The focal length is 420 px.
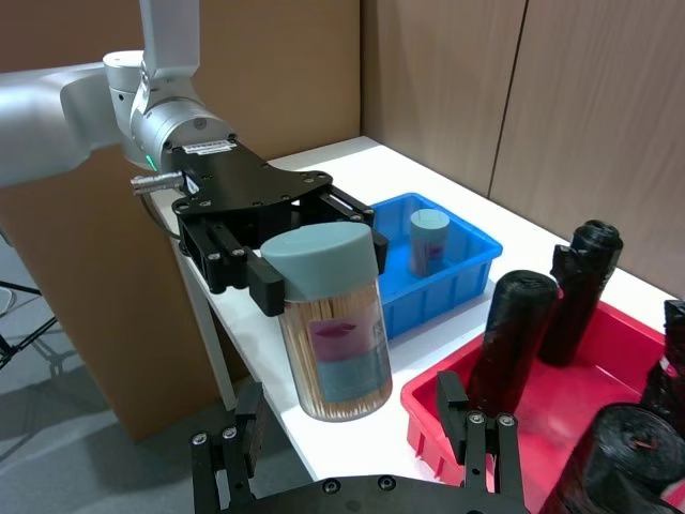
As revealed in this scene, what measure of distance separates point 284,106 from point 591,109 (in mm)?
543

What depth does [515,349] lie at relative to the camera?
32.7 cm

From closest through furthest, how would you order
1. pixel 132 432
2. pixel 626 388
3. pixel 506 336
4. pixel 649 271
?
1. pixel 506 336
2. pixel 626 388
3. pixel 649 271
4. pixel 132 432

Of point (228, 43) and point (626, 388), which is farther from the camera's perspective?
point (228, 43)

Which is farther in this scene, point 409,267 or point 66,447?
point 66,447

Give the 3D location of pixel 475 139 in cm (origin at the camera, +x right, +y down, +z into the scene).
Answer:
(23.3, -20.2, 72.1)

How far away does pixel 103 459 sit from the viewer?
103.5 centimetres

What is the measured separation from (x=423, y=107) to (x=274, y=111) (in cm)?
29.1

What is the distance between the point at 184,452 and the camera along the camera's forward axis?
1.03 metres

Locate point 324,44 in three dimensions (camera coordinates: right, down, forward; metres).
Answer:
(-0.030, -0.417, 0.820)

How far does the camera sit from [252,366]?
0.46 meters

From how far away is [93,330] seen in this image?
826 millimetres

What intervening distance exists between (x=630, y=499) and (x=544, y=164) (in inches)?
20.61

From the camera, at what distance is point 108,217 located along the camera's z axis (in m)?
0.73

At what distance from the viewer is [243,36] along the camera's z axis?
0.73 meters

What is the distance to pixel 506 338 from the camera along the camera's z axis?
1.065 ft

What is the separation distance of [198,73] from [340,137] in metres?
0.34

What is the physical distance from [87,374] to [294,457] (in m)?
0.68

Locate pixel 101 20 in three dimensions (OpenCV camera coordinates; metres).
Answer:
(-0.341, -0.337, 0.595)

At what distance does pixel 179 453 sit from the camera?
1.03 metres

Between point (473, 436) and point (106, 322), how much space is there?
2.854 feet

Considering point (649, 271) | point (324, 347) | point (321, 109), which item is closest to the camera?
point (324, 347)

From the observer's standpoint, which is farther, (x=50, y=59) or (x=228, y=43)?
(x=228, y=43)
